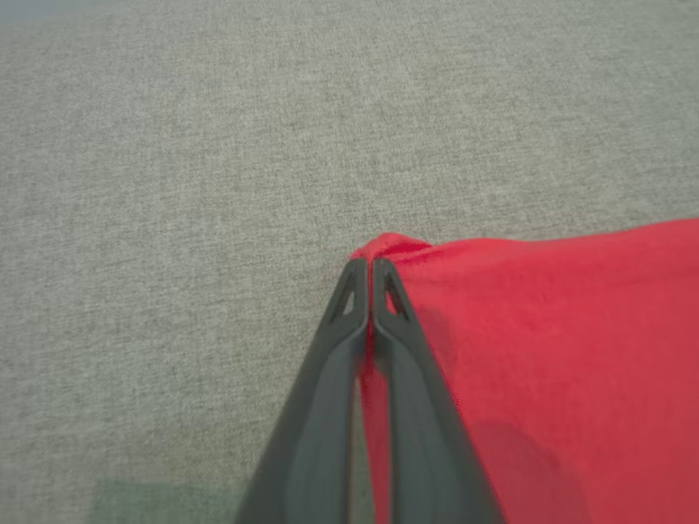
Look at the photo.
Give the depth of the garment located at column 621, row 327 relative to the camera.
11 cm
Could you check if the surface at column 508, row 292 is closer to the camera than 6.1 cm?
No
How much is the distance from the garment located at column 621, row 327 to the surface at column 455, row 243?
6 cm
